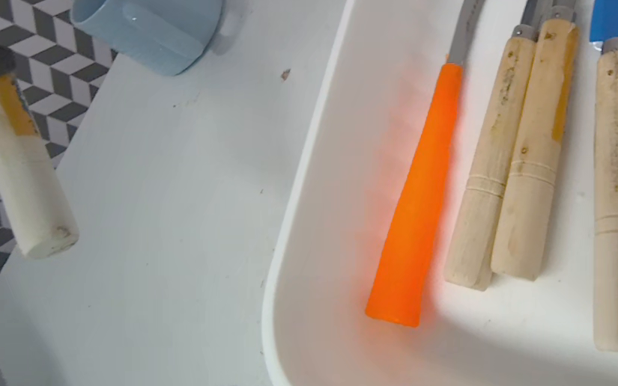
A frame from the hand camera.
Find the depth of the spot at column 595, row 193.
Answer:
7.7 inches
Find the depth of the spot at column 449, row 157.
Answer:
11.0 inches
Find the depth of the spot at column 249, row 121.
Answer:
16.8 inches
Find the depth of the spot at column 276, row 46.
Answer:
17.1 inches
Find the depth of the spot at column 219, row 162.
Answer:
17.2 inches
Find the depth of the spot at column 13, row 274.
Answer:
24.7 inches
